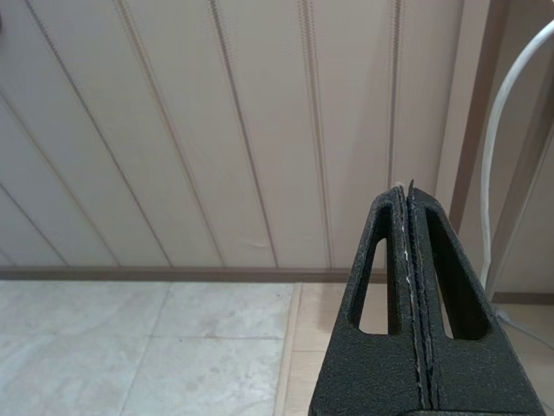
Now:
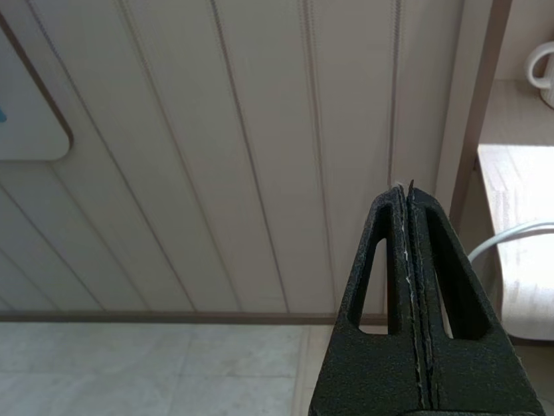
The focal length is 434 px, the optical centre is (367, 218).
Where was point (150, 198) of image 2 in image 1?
[106, 108]
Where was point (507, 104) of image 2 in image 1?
out of view
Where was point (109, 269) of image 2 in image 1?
[66, 210]
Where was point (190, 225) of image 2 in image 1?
[157, 148]
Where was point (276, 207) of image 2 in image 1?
[258, 121]
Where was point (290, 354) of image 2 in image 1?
[279, 314]
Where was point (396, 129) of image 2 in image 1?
[404, 3]
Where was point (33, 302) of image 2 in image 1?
out of view
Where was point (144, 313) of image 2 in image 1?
[112, 268]
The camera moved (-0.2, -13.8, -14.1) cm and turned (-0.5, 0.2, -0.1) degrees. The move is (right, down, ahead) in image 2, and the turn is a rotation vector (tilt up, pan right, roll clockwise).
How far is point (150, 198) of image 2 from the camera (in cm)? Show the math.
In image 1: (106, 108)
Lens distortion: small
With the camera's turn undone = (106, 108) rotated by (0.5, -0.2, 0.1) degrees = (104, 103)
Parallax in y = 103 - 198 = -95 px
Pixels from centre = 103 - 218 = -115 px
Depth = (focal length * move down - pixels from centre * move ahead) / parallax = (434 * (-13.8) - (-115) * (-14.1)) / (-95) = (-5989.2 - 1621.5) / (-95) = -7610.7 / (-95) = 80.1 cm
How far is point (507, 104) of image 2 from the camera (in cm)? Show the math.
In image 1: out of view, so can't triangulate
Depth by eye: about 55.5 cm
